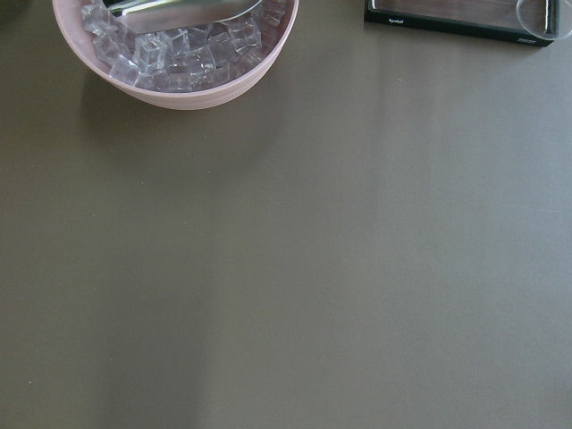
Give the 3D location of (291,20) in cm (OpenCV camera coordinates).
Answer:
(0.4, -15.5, 33.2)

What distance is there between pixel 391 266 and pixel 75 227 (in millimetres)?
301

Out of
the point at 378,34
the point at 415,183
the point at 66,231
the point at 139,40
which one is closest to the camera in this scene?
the point at 139,40

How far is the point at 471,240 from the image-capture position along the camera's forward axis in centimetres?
41.0

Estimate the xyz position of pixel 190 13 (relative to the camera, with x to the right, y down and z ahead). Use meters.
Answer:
(-0.081, -0.168, 0.347)

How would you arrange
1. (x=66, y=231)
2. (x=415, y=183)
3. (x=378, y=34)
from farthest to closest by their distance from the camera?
(x=378, y=34), (x=415, y=183), (x=66, y=231)

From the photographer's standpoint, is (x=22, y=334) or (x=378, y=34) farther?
(x=378, y=34)

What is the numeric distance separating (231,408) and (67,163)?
0.276m

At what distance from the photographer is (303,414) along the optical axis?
1.216ft

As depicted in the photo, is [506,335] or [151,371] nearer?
[151,371]

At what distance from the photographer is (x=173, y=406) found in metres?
0.364

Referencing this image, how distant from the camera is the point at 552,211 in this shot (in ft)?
1.383

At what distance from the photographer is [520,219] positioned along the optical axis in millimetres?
417

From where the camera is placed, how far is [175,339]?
375mm

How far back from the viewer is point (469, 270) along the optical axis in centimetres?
40.5

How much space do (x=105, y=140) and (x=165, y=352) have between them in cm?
21.0

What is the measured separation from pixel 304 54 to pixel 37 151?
0.281m

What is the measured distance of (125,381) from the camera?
36.5 cm

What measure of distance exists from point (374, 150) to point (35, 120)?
33.5 centimetres

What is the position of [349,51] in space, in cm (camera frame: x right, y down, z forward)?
(6.6, -17.1, 43.7)

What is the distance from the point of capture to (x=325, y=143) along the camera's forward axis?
41.7cm

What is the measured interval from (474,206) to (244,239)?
23.2 centimetres
